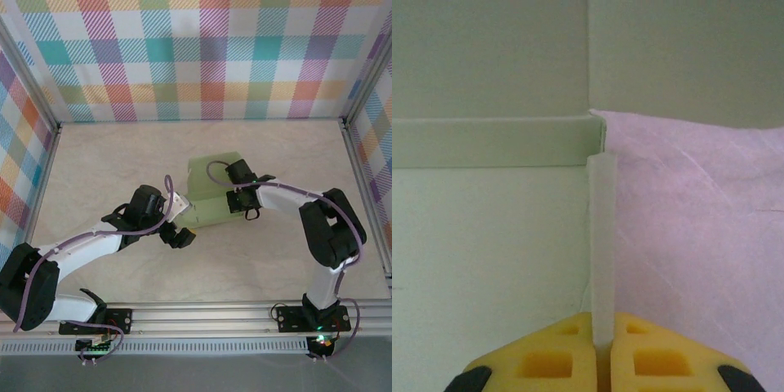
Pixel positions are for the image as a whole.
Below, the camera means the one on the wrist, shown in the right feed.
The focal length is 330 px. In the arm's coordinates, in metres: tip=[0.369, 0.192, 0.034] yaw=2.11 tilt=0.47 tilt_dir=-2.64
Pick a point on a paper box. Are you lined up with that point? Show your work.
Paper box: pixel (457, 255)
Where the gripper would land: (601, 306)
Offset right in the picture ≈ -0.052 m
Offset up in the picture ≈ 0.018 m
Picture right, in the arm's axes = (cos(yaw), sin(yaw)) = (cos(2.11), sin(2.11)) = (-0.513, 0.858)
Picture up, in the arm's axes = (-sin(yaw), cos(yaw)) = (-0.858, -0.513)
Move = offset right * picture right + offset up * picture up = -0.052 * (-0.513, 0.858) + 0.018 * (-0.858, -0.513) = (0.011, -0.054) m
Goal = tip + move = (0.369, 0.192) + (0.011, -0.054) = (0.380, 0.138) m
Distance to move = sqrt(0.011^2 + (-0.054)^2) = 0.055 m
Lined up (within 0.02 m)? 0.055 >= 0.02, so no
